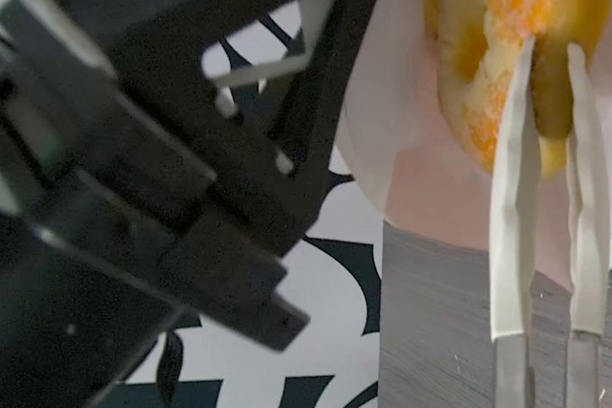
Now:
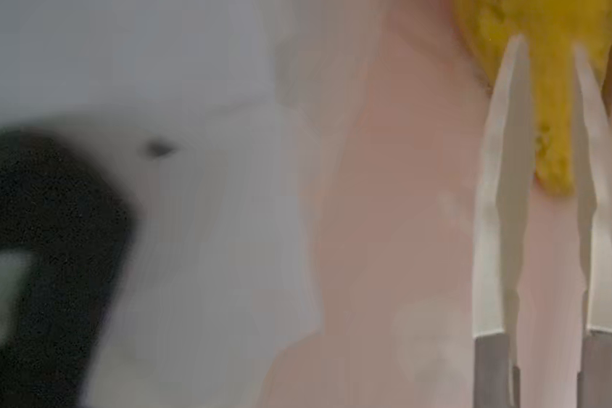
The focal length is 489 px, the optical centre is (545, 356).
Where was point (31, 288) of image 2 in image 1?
moved
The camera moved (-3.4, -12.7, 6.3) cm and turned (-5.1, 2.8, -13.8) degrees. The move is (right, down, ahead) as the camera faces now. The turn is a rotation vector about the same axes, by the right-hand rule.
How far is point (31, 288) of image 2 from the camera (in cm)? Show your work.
Match in image 1: it moved, so can't triangulate
Estimated depth ≈ 6.5 cm
